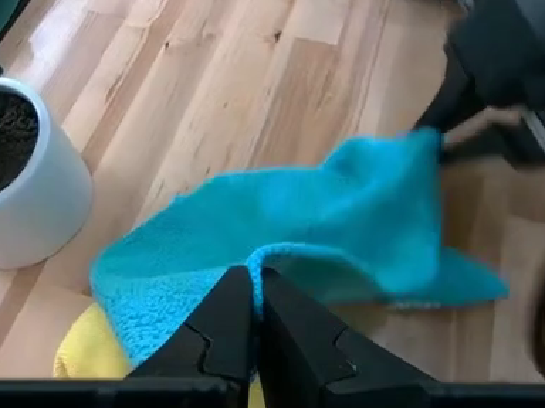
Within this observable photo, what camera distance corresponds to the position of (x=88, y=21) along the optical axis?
1.279 feet

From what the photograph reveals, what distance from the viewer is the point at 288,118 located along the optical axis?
339 millimetres

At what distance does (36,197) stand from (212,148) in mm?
127

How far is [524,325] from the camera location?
272 mm

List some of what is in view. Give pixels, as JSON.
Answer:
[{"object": "teal towel", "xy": [226, 261]}]

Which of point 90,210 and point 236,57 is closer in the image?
point 90,210

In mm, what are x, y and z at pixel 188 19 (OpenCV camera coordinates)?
(-73, -159, 389)

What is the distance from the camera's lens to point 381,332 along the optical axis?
0.268 m

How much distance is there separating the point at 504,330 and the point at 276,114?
19.9cm

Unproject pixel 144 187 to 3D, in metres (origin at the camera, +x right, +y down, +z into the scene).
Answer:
(-0.089, -0.011, 0.311)

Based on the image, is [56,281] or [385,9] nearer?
[56,281]

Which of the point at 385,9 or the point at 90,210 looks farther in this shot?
the point at 385,9

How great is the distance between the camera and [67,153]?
0.270 m

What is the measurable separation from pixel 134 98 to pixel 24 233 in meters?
0.142

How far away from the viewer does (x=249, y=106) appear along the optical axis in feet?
1.128

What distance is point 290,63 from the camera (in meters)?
0.364

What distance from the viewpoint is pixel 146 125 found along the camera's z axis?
336 mm

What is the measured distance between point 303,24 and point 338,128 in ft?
0.352
